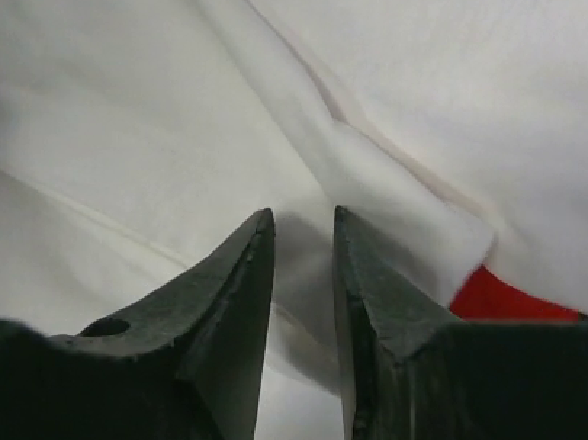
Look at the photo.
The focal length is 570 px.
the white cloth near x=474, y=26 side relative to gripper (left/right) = right
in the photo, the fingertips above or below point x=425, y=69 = below
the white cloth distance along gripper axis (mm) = 30
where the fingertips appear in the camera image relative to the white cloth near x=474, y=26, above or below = below
